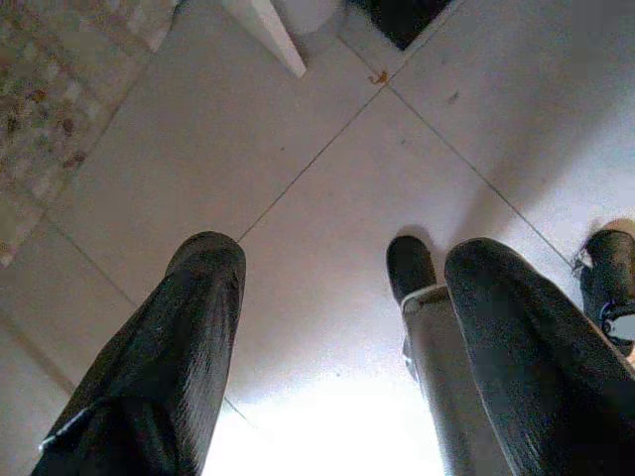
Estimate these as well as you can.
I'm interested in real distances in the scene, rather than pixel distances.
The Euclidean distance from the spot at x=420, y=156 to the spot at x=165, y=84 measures 43 centimeters.
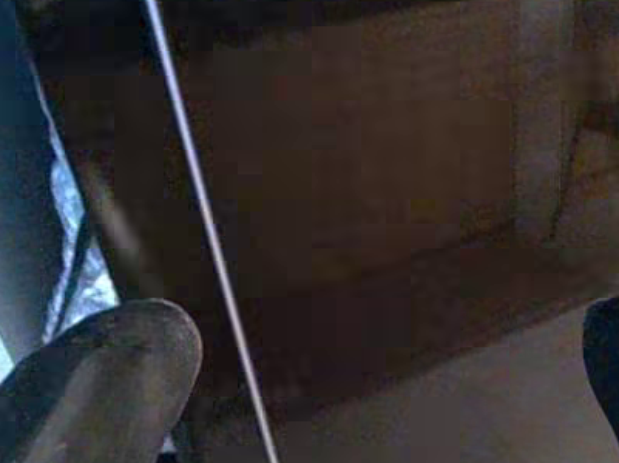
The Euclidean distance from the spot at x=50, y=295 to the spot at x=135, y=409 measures 46 centimeters.
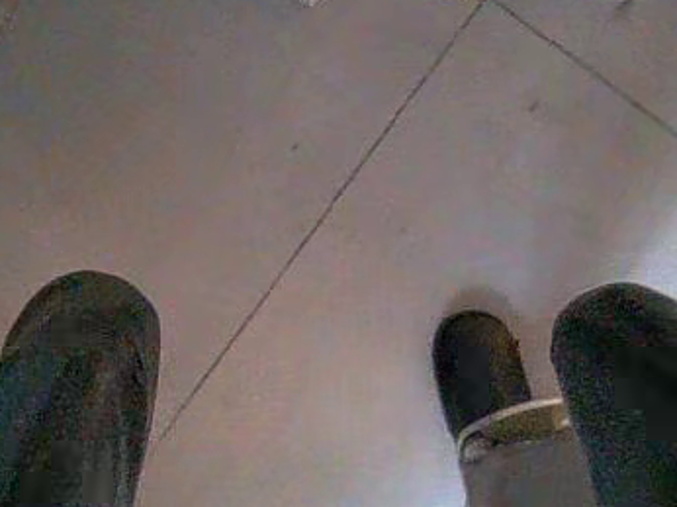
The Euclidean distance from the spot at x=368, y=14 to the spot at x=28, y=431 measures 60 centimeters.
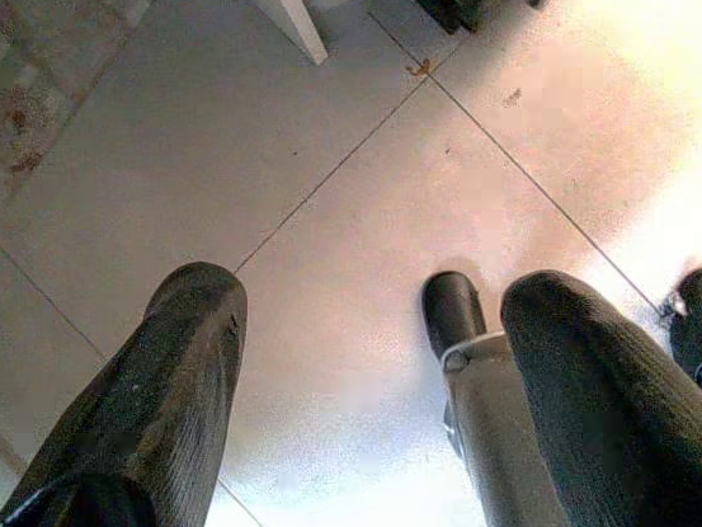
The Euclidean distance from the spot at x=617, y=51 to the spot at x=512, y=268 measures 27 centimeters.
